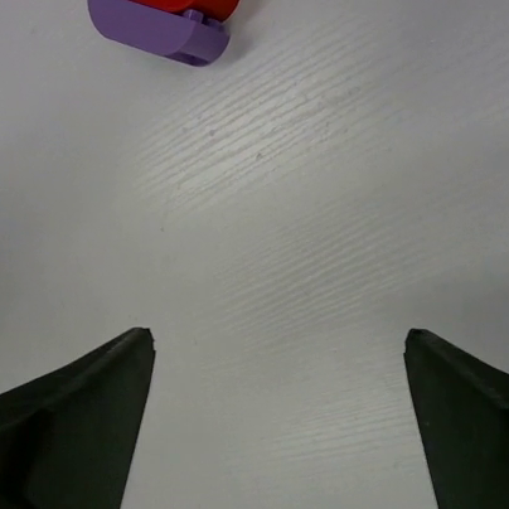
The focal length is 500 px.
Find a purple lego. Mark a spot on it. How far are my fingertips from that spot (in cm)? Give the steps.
Where the fingertips would meet: pixel (276, 339), depth ≈ 14.9 cm
Purple lego: pixel (193, 39), depth ≈ 22.1 cm
Ahead = object depth - fingertip depth = 22.1 - 14.9 = 7.2 cm
Right of the fingertips ≈ -3.7 cm
Down from the fingertips ≈ -12.4 cm
Distance = sqrt(ahead^2 + right^2 + down^2) = sqrt(7.2^2 + (-3.7)^2 + (-12.4)^2) = 14.8 cm
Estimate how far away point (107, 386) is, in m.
0.11
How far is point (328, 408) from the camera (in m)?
0.27
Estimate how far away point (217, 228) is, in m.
0.27
